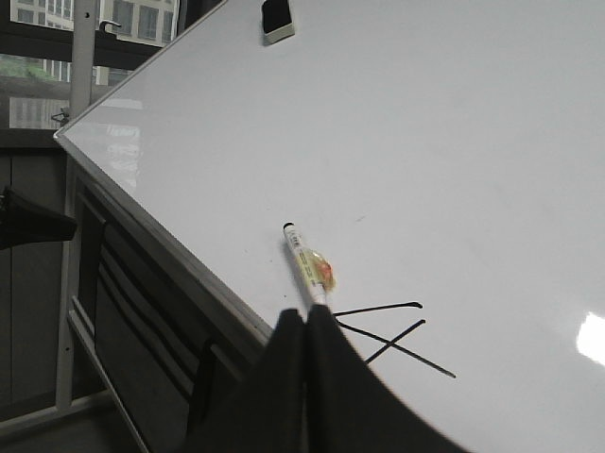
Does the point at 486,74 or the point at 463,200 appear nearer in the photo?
the point at 463,200

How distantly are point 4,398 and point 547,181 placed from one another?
1.324 meters

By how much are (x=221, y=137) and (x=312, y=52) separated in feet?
0.671

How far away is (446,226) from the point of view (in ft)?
1.499

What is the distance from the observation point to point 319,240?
1.676ft

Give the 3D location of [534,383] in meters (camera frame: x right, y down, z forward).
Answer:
(0.168, 0.124, 0.345)

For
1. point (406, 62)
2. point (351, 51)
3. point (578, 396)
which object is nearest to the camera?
point (578, 396)

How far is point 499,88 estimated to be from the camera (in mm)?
537

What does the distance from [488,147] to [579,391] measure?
0.256 meters

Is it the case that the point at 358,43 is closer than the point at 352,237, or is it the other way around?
the point at 352,237

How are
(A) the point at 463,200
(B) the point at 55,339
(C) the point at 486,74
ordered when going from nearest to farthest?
(A) the point at 463,200 < (C) the point at 486,74 < (B) the point at 55,339

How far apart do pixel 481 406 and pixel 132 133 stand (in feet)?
2.303

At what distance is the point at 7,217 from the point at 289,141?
0.342 meters

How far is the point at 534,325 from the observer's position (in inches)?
14.57

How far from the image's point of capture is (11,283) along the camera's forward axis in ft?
3.452

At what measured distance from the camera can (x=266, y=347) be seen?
0.296 feet

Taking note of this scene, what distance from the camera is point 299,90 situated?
699 millimetres

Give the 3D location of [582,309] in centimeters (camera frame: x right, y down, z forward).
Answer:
(21.5, 7.2, 36.4)

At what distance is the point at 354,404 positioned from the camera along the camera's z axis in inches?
2.82

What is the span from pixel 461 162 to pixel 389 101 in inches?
5.98

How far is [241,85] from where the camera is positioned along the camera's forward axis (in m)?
0.775

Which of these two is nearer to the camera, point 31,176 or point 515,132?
point 515,132

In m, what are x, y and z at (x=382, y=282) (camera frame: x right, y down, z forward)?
(0.073, 0.064, 0.447)
